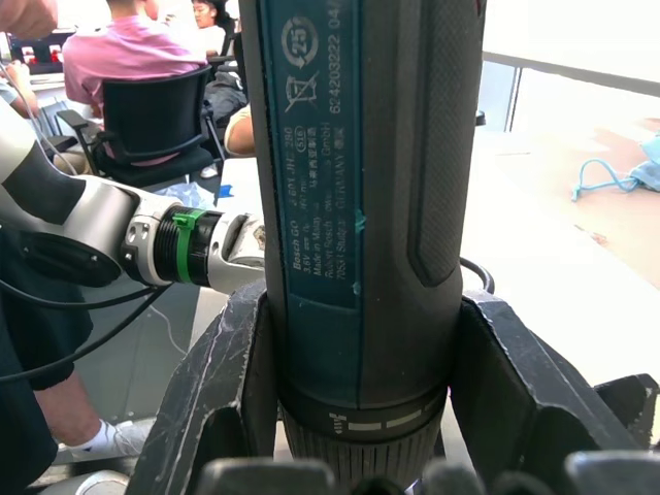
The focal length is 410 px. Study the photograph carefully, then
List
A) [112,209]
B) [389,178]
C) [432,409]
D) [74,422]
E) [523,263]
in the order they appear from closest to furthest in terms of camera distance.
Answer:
[389,178]
[432,409]
[112,209]
[523,263]
[74,422]

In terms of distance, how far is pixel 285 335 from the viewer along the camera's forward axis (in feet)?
0.248

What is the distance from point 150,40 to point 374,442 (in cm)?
139.8

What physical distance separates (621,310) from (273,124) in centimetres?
34.8

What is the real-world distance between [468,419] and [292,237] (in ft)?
0.161

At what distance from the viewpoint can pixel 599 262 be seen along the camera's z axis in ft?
1.203

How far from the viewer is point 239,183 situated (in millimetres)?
574

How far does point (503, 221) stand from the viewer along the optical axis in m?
0.441

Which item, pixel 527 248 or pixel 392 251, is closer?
pixel 392 251

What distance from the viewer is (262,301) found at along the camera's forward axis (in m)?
0.079

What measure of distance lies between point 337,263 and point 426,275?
0.014 metres

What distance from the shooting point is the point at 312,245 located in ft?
0.211

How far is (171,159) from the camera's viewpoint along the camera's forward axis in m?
1.502

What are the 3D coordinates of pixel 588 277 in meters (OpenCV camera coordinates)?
(0.219, 0.030, 0.348)

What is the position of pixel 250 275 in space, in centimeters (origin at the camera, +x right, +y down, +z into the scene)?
(-5.5, 2.1, 26.6)

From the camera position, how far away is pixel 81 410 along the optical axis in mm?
857

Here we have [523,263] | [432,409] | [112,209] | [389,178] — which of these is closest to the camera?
[389,178]

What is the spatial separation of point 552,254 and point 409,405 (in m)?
0.361

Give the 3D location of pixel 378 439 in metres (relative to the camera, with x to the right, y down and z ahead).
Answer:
(0.009, 0.038, 0.078)

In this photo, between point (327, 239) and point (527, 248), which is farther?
point (527, 248)

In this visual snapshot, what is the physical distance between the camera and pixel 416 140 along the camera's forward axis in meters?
0.058

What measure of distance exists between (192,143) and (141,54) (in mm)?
390

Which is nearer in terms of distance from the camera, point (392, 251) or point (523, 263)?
point (392, 251)
